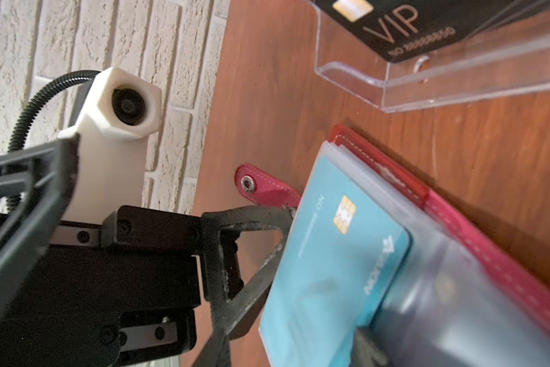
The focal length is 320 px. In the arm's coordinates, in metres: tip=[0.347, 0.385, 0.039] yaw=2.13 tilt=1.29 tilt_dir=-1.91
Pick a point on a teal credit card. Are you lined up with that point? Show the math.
Teal credit card: pixel (327, 280)
Spot straight below the gripper: (337, 343)
Gap right in the image ~ -0.004 m
Gap up in the image ~ 0.018 m
Image right, in the arm's axes = (cos(yaw), sin(yaw)) = (cos(2.13), sin(2.13)) = (-0.531, 0.848)
Image up, in the arm's axes = (-sin(yaw), cos(yaw)) = (-0.848, -0.531)
Move = gap right * image right + gap up * image up = -0.004 * (-0.531, 0.848) + 0.018 * (-0.848, -0.531) = (-0.013, -0.013) m
New position = tip + move = (0.347, 0.385) + (-0.013, -0.013) = (0.334, 0.372) m
Length of the move = sqrt((-0.013)**2 + (-0.013)**2) = 0.018 m
Lined up (within 0.02 m)? 0.018 < 0.02, so yes
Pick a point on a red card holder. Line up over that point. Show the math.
Red card holder: pixel (521, 280)
Spot straight below the gripper: (337, 343)
Gap right in the image ~ 0.053 m
Gap up in the image ~ 0.014 m
Image right, in the arm's axes = (cos(yaw), sin(yaw)) = (cos(2.13), sin(2.13)) = (-0.531, 0.848)
Image up, in the arm's axes = (-sin(yaw), cos(yaw)) = (-0.848, -0.531)
Move = gap right * image right + gap up * image up = 0.053 * (-0.531, 0.848) + 0.014 * (-0.848, -0.531) = (-0.040, 0.038) m
New position = tip + move = (0.347, 0.385) + (-0.040, 0.038) = (0.307, 0.423) m
Length of the move = sqrt((-0.040)**2 + 0.038**2) = 0.055 m
Already lined up (within 0.02 m)? 0.055 >= 0.02, so no
